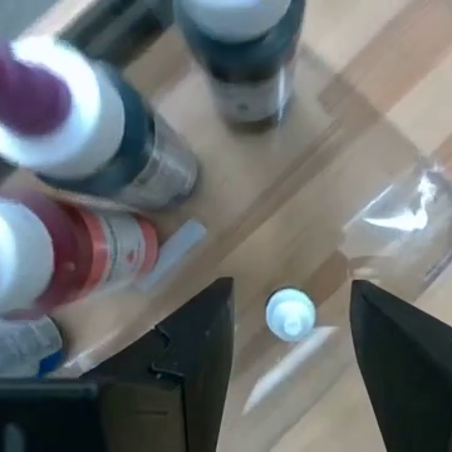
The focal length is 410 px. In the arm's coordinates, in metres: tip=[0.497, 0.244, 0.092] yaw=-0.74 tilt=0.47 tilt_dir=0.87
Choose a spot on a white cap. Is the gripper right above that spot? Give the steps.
White cap: at (289, 308)
Going straight down, the gripper lands at: (293, 295)
Gap right in the image ≈ -0.002 m
Gap up in the image ≈ -0.005 m
Image right, in the arm's axes = (cos(yaw), sin(yaw)) = (cos(-0.74), sin(-0.74)) = (0.738, -0.674)
Image up, in the arm's axes = (-sin(yaw), cos(yaw)) = (0.674, 0.738)
Move = gap right × image right + gap up × image up = -0.002 × (0.738, -0.674) + (-0.005) × (0.674, 0.738) = (-0.005, -0.002) m
New position = tip + move = (0.497, 0.244) + (-0.005, -0.002) = (0.492, 0.242) m
Length of the move = √((-0.005)² + (-0.002)²) = 0.005 m
Lined up (within 0.02 m)? 0.005 < 0.02, so yes
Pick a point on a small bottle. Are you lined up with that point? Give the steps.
Small bottle: at (72, 126)
Going straight down, the gripper lands at: (293, 295)
Gap right in the image ≈ -0.050 m
Gap up in the image ≈ 0.038 m
Image right, in the arm's axes = (cos(yaw), sin(yaw)) = (cos(-0.74), sin(-0.74)) = (0.738, -0.674)
Image up, in the arm's axes = (-sin(yaw), cos(yaw)) = (0.674, 0.738)
Move = gap right × image right + gap up × image up = -0.050 × (0.738, -0.674) + 0.038 × (0.674, 0.738) = (-0.011, 0.062) m
New position = tip + move = (0.497, 0.244) + (-0.011, 0.062) = (0.486, 0.306) m
Length of the move = √((-0.011)² + 0.062²) = 0.063 m
Lined up (within 0.02 m)? 0.063 ≥ 0.02, so no
